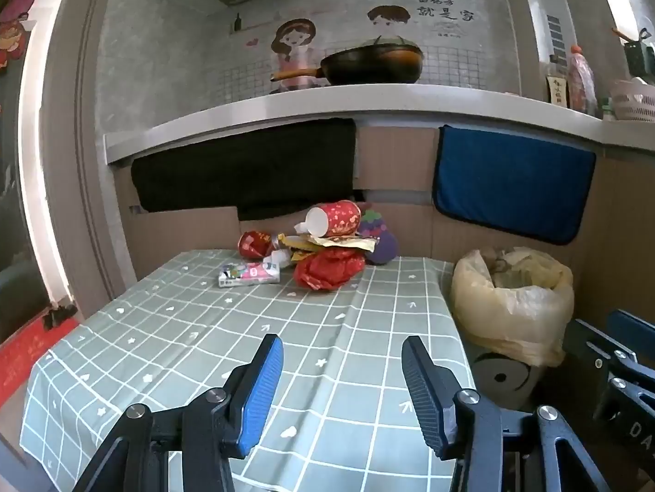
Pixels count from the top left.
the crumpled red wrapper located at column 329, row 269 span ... 11 cm
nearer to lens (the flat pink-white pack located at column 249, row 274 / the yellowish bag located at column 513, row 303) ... the yellowish bag
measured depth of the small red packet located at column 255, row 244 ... 58 cm
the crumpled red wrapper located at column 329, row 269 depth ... 43 cm
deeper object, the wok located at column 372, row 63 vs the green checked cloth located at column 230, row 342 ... the wok
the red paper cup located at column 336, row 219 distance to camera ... 47 cm
